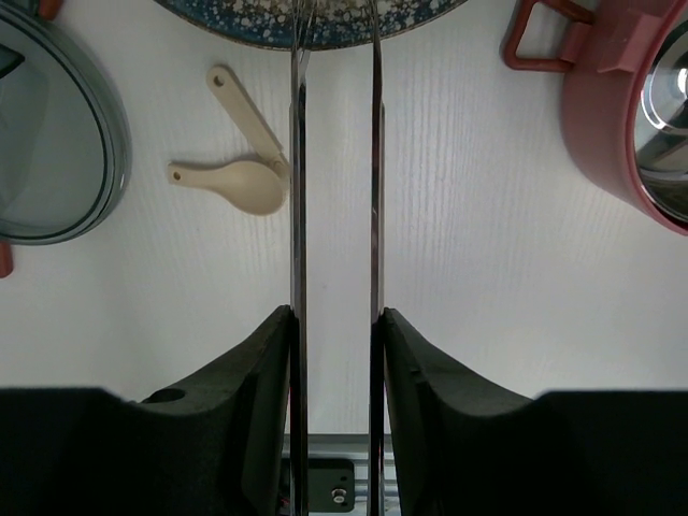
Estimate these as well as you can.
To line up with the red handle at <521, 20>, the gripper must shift right.
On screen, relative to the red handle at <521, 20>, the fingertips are lower.
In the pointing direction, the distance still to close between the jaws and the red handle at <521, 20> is 154 millimetres.
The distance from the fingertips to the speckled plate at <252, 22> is 158 millimetres.
